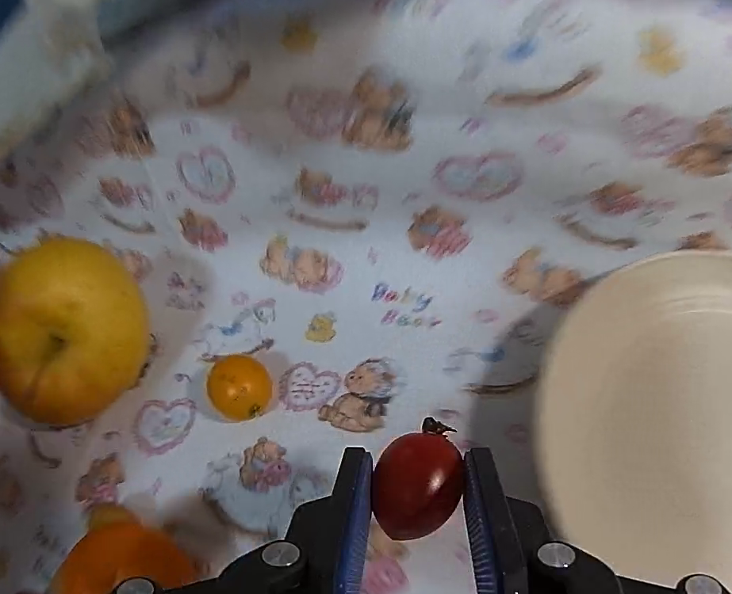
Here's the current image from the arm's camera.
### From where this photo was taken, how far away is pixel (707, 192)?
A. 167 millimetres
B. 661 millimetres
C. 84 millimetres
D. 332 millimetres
A. 167 millimetres

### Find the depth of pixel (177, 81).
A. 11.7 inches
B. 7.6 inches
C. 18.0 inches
B. 7.6 inches

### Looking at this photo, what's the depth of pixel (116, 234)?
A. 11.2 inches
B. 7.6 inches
A. 11.2 inches

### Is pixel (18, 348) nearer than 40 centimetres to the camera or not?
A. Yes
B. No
A. Yes

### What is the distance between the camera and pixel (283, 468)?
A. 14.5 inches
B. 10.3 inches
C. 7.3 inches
C. 7.3 inches

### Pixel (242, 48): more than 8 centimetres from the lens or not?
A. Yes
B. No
A. Yes

